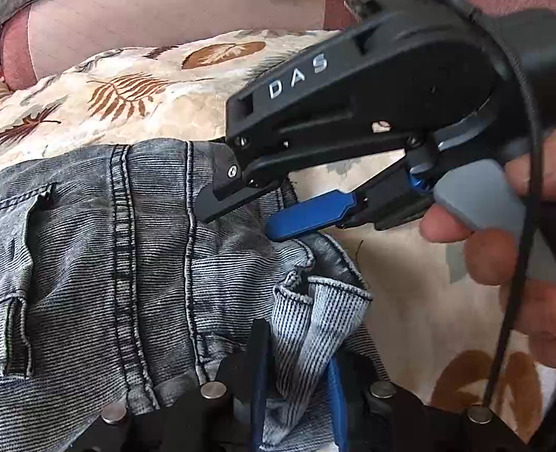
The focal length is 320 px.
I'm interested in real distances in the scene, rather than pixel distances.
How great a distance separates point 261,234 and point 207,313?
0.192 feet

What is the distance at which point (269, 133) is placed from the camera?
3.76 inches

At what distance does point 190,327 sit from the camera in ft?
0.41

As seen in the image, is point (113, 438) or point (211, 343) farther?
point (211, 343)

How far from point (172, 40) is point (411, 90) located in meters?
0.60

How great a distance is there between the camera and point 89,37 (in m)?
0.46

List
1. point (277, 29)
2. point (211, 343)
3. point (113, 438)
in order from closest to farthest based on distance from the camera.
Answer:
point (113, 438)
point (211, 343)
point (277, 29)

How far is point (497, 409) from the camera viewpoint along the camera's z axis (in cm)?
12.3

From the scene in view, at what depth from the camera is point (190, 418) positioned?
0.209 ft

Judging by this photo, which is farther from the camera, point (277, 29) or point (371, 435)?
point (277, 29)

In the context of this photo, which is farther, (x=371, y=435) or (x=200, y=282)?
(x=200, y=282)

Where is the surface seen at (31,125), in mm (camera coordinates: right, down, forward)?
(-316, -134, 310)

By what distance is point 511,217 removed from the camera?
0.251 ft

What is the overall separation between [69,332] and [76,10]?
63.1cm

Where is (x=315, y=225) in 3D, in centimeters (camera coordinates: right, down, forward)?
(2.0, 0.0, 17.1)

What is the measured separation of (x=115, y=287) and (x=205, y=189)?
61 mm

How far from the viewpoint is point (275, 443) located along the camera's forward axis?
10.4cm

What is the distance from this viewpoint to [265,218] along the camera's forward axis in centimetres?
19.0

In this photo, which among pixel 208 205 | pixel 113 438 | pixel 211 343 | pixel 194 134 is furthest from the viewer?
pixel 194 134

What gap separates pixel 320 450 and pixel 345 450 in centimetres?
7.2

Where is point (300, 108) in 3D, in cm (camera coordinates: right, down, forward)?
(0.6, -3.2, 8.5)

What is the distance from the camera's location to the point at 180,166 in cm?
16.0

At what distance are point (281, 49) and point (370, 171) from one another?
1.051ft
